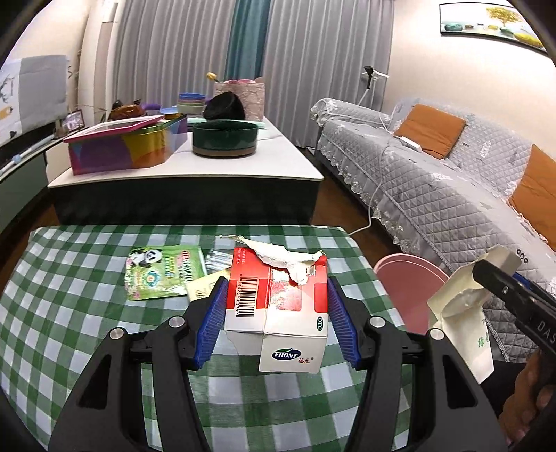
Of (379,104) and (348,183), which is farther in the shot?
(379,104)

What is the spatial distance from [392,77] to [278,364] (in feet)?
8.567

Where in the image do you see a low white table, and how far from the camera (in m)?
(243,163), 0.376 m

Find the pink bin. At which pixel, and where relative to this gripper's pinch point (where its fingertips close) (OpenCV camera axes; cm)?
(410,289), offset (33.2, 12.1, 31.6)

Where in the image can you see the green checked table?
(69, 330)

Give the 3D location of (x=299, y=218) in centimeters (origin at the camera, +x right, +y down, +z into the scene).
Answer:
(4.0, -1.5, 40.8)

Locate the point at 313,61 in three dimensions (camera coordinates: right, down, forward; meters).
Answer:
(0.353, -1.647, 1.644)

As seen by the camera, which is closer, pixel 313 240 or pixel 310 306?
pixel 310 306

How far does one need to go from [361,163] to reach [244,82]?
0.729 meters

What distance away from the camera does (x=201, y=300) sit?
91mm

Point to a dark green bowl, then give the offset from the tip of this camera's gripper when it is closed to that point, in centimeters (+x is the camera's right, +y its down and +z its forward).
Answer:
(225, 139), offset (-9.8, -19.7, 23.6)

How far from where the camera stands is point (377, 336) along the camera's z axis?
0.067 meters

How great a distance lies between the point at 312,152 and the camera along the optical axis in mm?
2057

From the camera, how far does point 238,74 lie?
1.592 m

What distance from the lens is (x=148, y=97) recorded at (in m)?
1.532

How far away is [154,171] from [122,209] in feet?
0.332

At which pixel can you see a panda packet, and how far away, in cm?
(160, 271), 25.9 cm

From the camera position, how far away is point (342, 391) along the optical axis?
16.8cm

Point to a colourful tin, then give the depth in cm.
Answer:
[125, 146], 29.0 cm

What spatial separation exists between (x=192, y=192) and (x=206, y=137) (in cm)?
11.4

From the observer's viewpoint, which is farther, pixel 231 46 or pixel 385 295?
pixel 231 46

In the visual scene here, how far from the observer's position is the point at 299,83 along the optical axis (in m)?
1.773

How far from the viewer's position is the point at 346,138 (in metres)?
1.212
